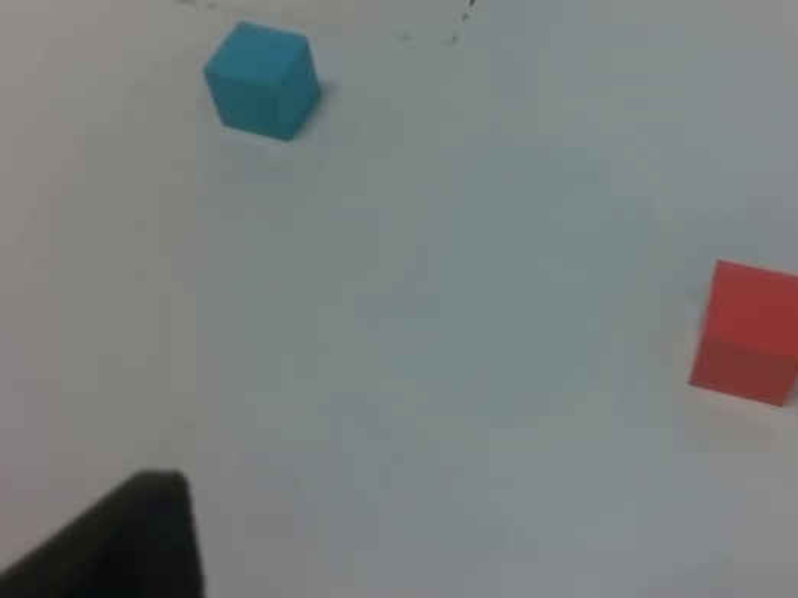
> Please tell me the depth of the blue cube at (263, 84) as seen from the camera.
~46.9 cm
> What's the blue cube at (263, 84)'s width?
~6.2 cm
